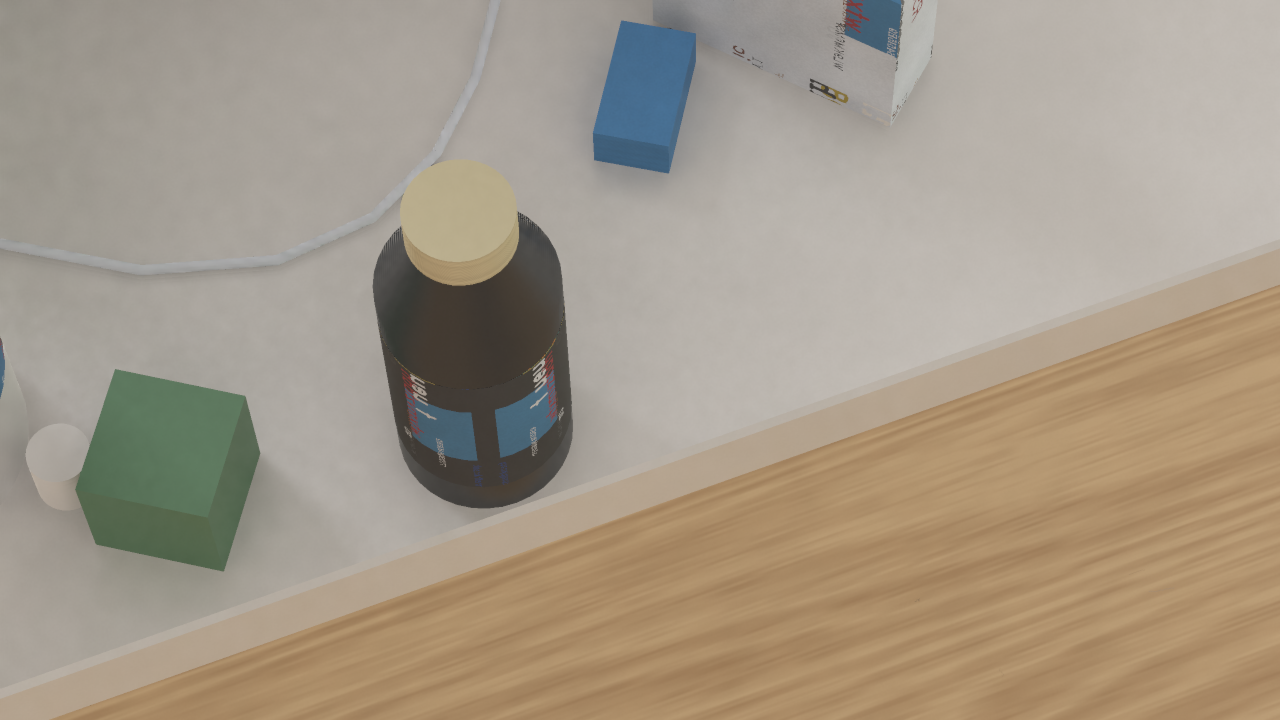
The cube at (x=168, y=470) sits 0.990 m from the camera.
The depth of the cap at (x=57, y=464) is 1.011 m.
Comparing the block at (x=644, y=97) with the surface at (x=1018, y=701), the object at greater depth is the surface at (x=1018, y=701).
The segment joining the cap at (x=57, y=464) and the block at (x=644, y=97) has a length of 0.205 m.
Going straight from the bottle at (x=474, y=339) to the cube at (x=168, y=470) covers 0.107 m.
